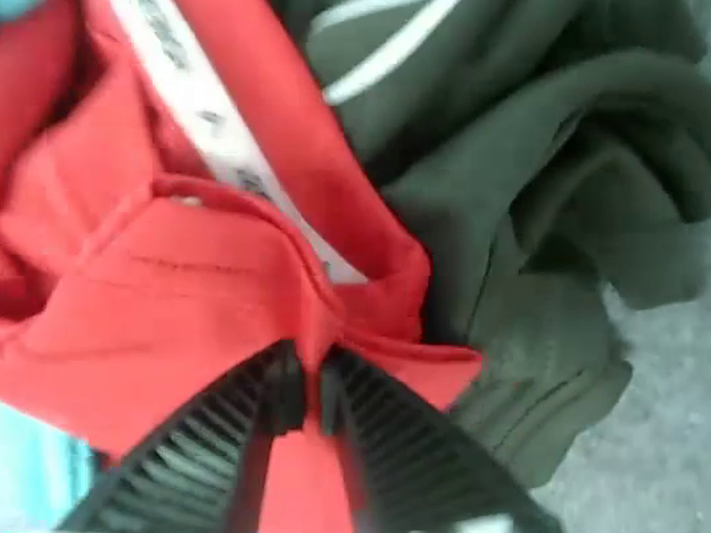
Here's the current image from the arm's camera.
Is the red shirt at (x=159, y=269) or the spot at (x=662, y=149) the nearer one?
Answer: red shirt at (x=159, y=269)
The spot at (x=532, y=527) and the dark olive shirt at (x=516, y=135): distance? Measure in mm.
Answer: 98
Checking: how far is the dark olive shirt at (x=516, y=135) from my camera right now? Measure in mm.
Answer: 150
how far between the red shirt at (x=159, y=269) and the spot at (x=662, y=149)
Measure in mm.
Answer: 131
I need to know: is the spot at (x=138, y=154) over 80 millimetres from the camera?
Answer: Yes.
Depth of the spot at (x=0, y=275) from the viewer? Measure in mm.
Answer: 147
